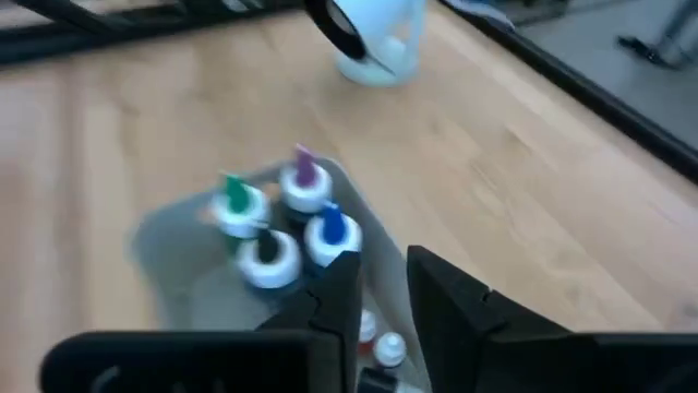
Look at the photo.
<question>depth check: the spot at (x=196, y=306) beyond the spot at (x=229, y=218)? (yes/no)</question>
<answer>Yes</answer>
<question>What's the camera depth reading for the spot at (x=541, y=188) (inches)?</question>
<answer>13.2</answer>
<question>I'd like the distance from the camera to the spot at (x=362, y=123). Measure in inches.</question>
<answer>15.2</answer>
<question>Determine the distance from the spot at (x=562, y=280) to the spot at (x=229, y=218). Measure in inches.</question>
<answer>10.1</answer>
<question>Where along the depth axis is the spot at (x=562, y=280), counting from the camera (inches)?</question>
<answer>11.0</answer>
